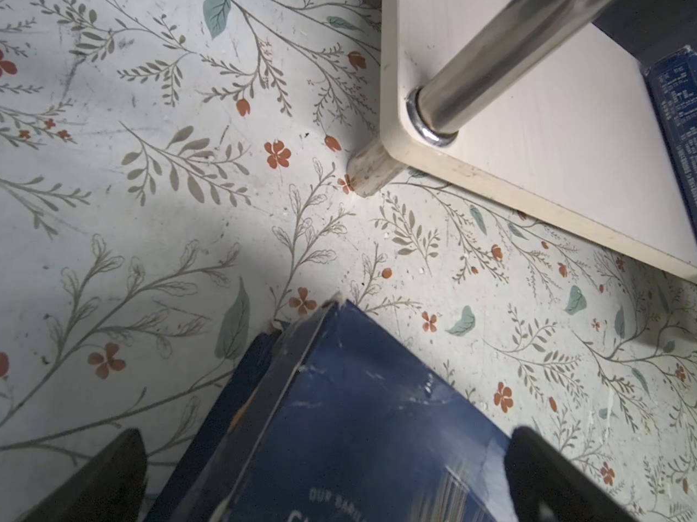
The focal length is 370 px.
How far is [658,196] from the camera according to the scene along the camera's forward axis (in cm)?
28.7

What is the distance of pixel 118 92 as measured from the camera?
16.7 centimetres

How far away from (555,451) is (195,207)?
6.31 inches

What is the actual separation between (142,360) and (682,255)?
1.151 feet

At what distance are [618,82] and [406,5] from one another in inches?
9.10

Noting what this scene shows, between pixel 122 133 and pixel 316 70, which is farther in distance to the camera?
pixel 316 70

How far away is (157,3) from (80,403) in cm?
19.0

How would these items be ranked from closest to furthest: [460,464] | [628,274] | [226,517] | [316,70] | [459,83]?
[226,517], [460,464], [459,83], [316,70], [628,274]

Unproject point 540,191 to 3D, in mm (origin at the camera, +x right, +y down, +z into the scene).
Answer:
(104, -36, 207)

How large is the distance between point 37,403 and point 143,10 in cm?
18.2

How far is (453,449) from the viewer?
12.4 centimetres

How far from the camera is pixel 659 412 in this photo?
33.1 cm

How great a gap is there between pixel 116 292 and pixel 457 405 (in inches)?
5.41

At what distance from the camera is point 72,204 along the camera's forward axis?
146mm

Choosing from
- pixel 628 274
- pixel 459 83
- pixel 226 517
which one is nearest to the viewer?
pixel 226 517

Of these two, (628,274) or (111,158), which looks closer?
(111,158)

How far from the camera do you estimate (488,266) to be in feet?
0.884

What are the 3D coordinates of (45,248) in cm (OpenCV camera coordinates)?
(-12.0, -0.5, 13.8)

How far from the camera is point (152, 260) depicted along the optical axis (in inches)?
6.20

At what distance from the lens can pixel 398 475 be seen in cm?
11.1

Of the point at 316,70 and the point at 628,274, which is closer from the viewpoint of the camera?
the point at 316,70

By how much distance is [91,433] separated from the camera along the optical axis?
13.3 cm

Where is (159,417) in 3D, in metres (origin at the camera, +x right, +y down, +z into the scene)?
(-0.076, 0.058, 0.145)
